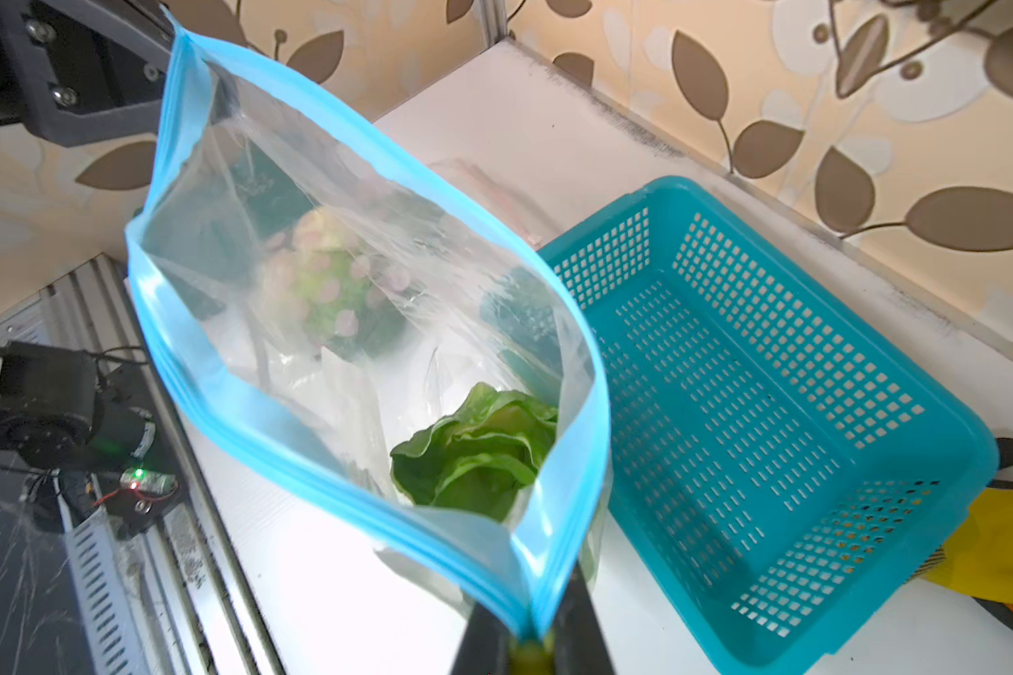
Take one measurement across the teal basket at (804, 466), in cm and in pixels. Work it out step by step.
Actual size ≈ 25.9 cm
Edges: (618, 522), (837, 300)
Size in pixels = √((837 - 618)² + (522 - 300)²) = 312 px
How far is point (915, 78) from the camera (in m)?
0.412
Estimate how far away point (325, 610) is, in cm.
41.3
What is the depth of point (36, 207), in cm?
57.7
